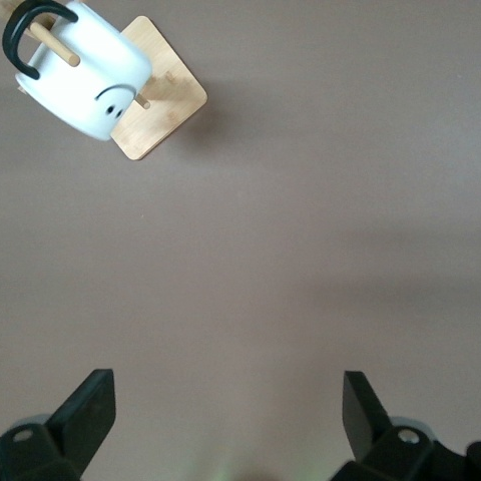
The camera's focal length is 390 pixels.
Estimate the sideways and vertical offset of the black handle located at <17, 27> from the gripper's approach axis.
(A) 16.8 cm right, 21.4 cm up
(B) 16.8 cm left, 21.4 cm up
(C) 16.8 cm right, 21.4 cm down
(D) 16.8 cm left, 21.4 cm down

(B)

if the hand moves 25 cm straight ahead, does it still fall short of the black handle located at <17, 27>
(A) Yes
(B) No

(B)

